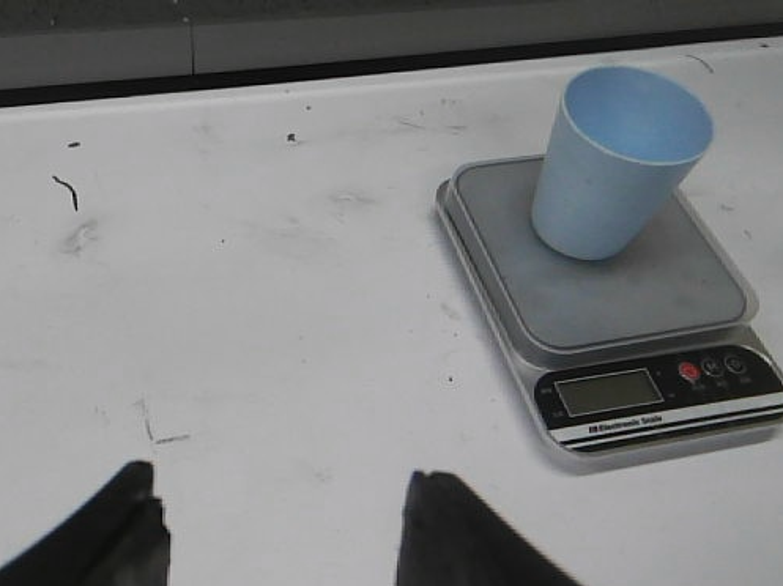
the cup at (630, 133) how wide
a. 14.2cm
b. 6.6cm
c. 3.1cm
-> b.
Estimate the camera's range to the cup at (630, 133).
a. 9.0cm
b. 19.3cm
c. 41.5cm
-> c.
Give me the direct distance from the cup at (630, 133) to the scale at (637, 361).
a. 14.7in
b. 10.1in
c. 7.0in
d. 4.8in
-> d.
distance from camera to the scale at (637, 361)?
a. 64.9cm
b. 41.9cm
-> b.
